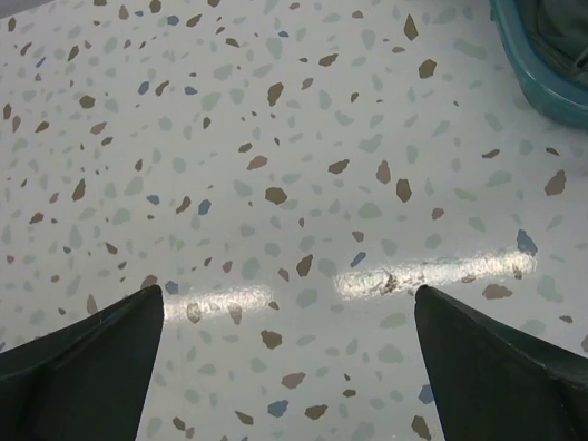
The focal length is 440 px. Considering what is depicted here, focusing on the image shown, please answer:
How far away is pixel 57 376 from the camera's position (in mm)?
81

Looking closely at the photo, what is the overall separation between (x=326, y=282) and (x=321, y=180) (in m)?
0.091

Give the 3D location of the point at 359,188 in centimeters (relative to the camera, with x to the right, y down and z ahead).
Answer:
(5.6, -2.7, 38.3)

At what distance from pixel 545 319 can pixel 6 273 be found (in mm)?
515

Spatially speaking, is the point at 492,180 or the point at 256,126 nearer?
the point at 492,180

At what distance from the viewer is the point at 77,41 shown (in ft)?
1.682

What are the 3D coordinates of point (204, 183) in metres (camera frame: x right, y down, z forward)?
(-0.086, -0.035, 0.424)

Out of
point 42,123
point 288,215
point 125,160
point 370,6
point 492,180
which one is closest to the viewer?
point 492,180

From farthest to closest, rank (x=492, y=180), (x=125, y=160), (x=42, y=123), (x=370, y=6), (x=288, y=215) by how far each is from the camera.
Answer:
(x=42, y=123) > (x=125, y=160) > (x=370, y=6) > (x=288, y=215) > (x=492, y=180)

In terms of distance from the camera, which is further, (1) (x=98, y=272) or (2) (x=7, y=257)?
(2) (x=7, y=257)

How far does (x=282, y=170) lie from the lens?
406 millimetres

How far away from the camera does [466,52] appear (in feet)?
1.273

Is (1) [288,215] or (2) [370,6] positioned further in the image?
(2) [370,6]

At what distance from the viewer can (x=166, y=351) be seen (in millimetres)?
393

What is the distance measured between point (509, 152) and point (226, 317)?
0.276m

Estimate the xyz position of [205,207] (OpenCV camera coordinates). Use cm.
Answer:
(-8.4, -1.2, 41.8)

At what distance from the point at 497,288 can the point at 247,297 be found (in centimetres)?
20.5

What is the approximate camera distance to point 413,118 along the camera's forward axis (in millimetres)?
386

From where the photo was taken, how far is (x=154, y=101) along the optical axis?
463 millimetres

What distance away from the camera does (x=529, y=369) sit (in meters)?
0.079

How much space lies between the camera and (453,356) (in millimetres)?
113

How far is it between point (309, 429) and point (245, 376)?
0.068m

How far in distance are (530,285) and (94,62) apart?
0.494m
